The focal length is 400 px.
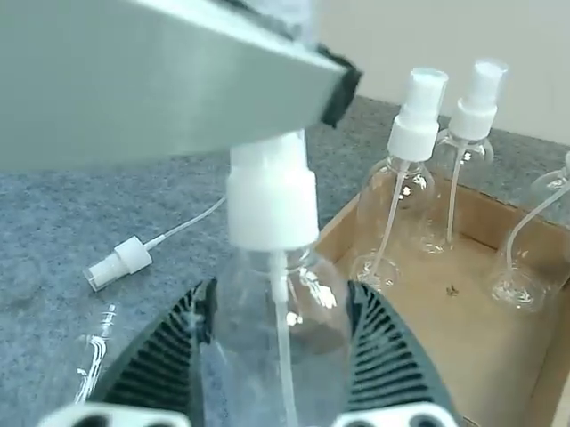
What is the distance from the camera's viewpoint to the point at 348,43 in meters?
0.46

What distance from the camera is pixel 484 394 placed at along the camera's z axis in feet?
0.74

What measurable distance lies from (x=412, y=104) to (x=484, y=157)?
8.1 centimetres

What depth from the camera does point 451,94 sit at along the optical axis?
43.3 centimetres

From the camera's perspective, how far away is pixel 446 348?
24.4cm

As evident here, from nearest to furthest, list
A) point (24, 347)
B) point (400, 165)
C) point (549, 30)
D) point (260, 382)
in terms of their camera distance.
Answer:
point (260, 382), point (400, 165), point (24, 347), point (549, 30)

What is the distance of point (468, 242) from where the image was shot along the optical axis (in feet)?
1.00

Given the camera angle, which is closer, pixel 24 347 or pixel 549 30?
pixel 24 347

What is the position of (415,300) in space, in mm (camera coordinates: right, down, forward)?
(80, 58, 268)

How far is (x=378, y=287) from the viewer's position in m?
0.28

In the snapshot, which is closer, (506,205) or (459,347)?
(459,347)

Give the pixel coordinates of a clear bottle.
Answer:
(266, 348)

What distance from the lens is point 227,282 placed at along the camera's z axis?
109mm

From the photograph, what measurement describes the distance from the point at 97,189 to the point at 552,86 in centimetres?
43.3

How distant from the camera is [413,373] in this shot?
0.275 feet

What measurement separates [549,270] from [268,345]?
0.25 m

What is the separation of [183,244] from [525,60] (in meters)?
0.36

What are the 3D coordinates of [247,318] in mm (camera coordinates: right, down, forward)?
(-13, 28, 106)
